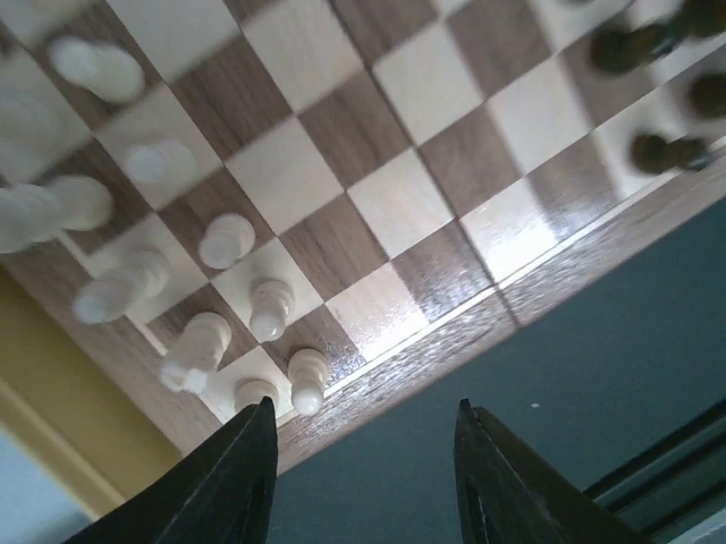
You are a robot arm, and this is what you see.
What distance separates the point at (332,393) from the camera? Approximately 0.180 m.
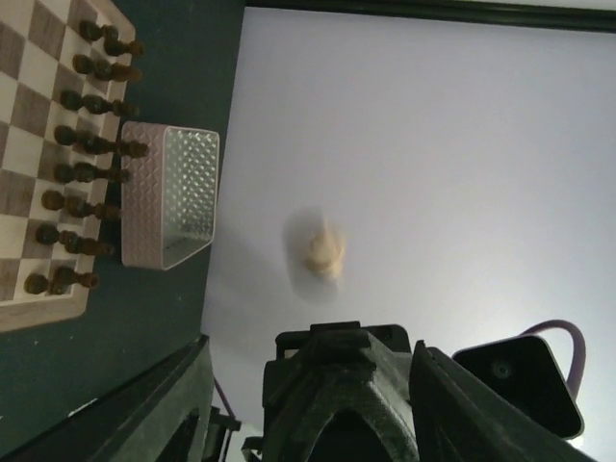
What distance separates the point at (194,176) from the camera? Approximately 0.587 m.
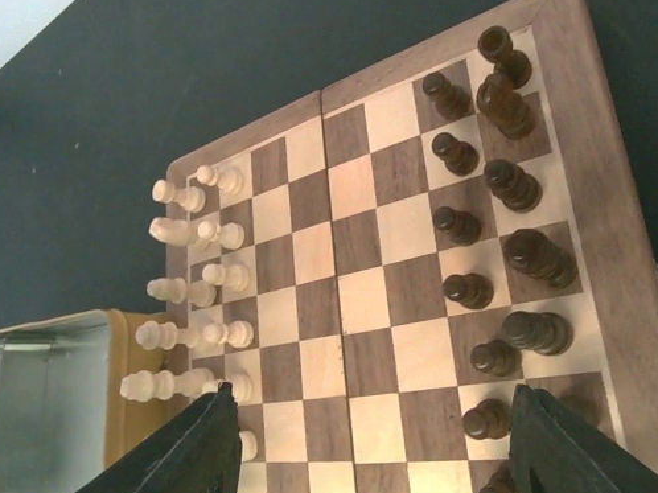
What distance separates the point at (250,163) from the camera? Approximately 0.328 m.
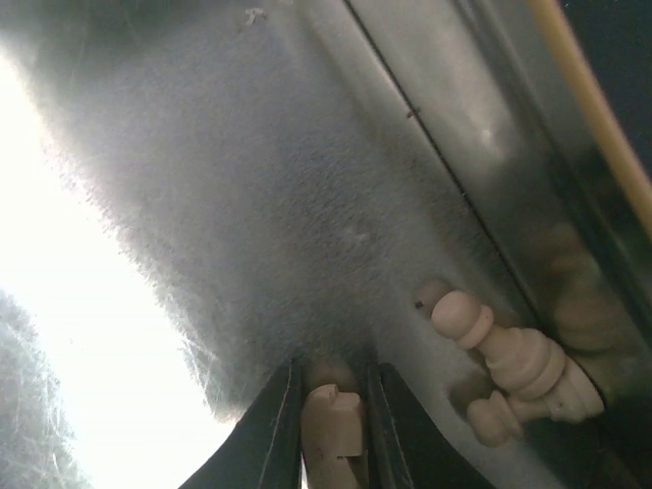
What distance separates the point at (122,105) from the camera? Approximately 0.093 m.
